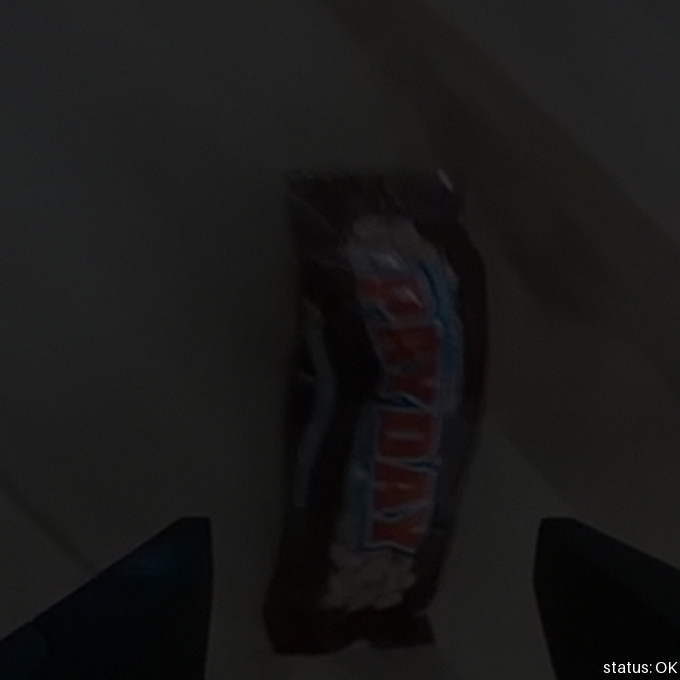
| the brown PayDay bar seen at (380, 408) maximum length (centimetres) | 9 |
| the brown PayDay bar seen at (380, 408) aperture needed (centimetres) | 4 |
